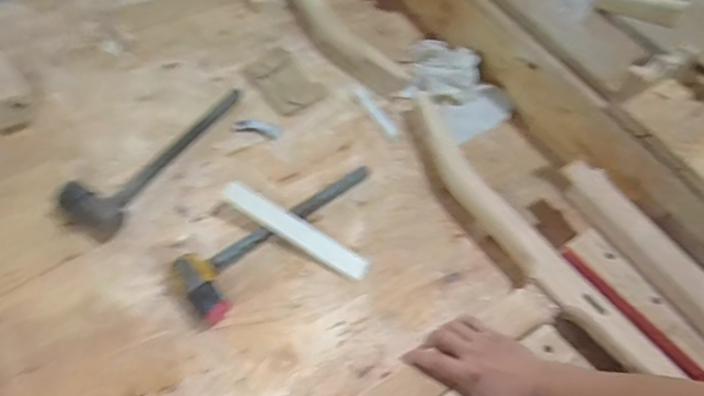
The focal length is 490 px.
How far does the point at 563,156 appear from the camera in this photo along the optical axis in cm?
81.1

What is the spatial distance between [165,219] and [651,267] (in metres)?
0.661

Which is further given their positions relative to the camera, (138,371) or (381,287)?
(381,287)

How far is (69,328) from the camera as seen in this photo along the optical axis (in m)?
0.610

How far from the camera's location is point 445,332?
57.9 cm

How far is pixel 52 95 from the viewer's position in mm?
815

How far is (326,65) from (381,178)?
256 millimetres

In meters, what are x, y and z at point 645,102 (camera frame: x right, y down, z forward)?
(0.408, -0.133, 0.682)

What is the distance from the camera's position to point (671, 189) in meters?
0.672

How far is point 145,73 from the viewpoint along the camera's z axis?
827 mm

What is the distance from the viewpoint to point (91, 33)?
874 millimetres

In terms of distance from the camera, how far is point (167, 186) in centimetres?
73.4

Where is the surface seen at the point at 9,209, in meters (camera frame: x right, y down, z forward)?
(-0.495, 0.017, 0.710)

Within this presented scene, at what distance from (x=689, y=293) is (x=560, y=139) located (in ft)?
0.973

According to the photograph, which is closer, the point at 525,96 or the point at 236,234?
the point at 236,234

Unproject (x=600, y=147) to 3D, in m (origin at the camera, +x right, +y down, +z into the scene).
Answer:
(0.378, -0.076, 0.748)

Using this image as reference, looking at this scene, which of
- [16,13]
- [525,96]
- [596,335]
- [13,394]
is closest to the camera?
[13,394]

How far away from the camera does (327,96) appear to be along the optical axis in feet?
2.818

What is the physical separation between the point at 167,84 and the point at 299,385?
1.767 feet

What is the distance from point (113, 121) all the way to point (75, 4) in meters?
0.326

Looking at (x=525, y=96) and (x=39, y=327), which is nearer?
(x=39, y=327)

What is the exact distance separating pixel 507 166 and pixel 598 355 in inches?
13.07

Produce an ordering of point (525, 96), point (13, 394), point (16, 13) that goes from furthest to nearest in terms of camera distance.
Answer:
point (16, 13) → point (525, 96) → point (13, 394)
